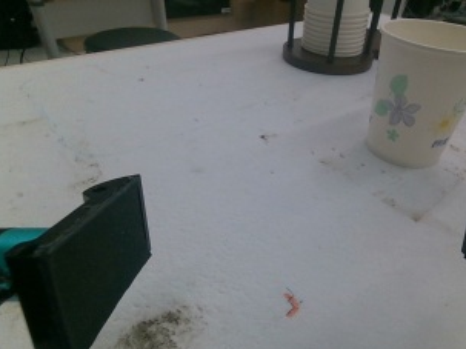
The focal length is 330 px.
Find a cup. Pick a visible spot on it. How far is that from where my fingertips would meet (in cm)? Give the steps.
Where the fingertips would meet: at (305, 203), depth ≈ 11.2 cm
Cup: at (429, 93), depth ≈ 19.4 cm
Forward = object depth − fingertip depth = 19.4 − 11.2 = 8.2 cm
Right of the fingertips ≈ 8.1 cm
Down from the fingertips ≈ -6.0 cm
Distance = √(forward² + right² + down²) = √(8.2² + 8.1² + (-6.0)²) = 13.0 cm
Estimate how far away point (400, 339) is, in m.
0.128
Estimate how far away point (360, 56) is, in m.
0.381
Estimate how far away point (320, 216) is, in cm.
18.3
